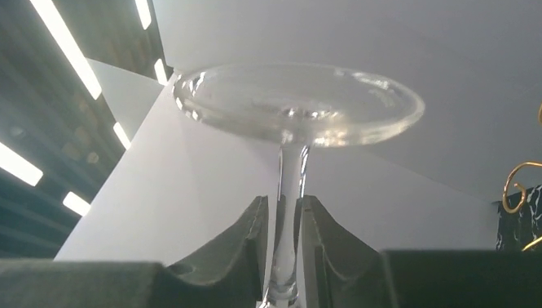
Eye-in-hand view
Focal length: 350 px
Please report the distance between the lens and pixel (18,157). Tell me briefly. Pixel (18,157) appears at a camera distance of 2.143 m.
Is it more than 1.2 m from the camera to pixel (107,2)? Yes.
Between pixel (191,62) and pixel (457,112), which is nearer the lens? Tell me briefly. Comparing how far pixel (457,112) and pixel (191,62) are from the camera, the nearer is pixel (457,112).
